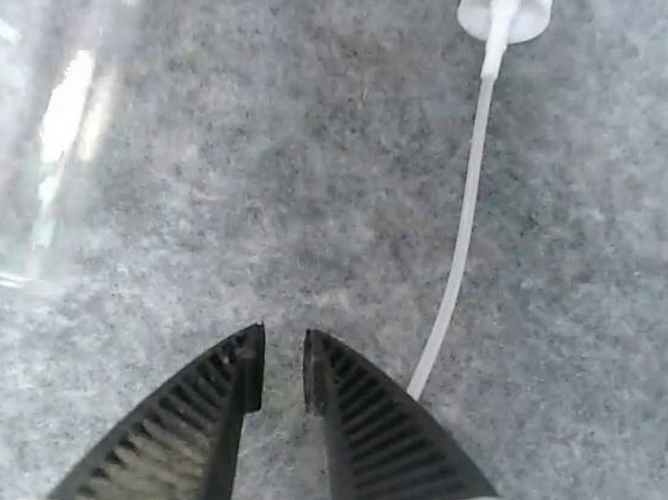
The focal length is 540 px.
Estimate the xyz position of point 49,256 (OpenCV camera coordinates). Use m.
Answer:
(-0.069, 0.002, 0.132)

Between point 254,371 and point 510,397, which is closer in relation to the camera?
point 254,371

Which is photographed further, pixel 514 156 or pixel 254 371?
pixel 514 156

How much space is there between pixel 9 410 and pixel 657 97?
0.194 metres

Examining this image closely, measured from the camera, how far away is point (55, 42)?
139 mm

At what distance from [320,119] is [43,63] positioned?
0.234 feet

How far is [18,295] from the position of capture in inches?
5.11

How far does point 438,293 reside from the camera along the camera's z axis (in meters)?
0.145

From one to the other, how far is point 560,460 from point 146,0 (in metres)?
0.166

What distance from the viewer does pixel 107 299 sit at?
0.133 metres

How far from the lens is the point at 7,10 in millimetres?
138

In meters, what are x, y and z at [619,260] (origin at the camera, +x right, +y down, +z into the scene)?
(0.081, 0.003, 0.156)

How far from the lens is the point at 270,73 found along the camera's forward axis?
0.147m

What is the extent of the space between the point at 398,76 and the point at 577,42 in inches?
2.11

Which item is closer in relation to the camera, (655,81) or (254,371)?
(254,371)

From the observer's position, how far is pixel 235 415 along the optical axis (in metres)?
0.105

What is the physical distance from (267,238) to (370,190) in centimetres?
3.0

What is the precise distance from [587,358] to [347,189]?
8.1cm

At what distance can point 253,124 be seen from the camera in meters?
0.144

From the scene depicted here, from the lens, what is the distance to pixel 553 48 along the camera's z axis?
0.157 meters

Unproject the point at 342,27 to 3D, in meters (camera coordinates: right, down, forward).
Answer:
(0.002, -0.062, 0.153)
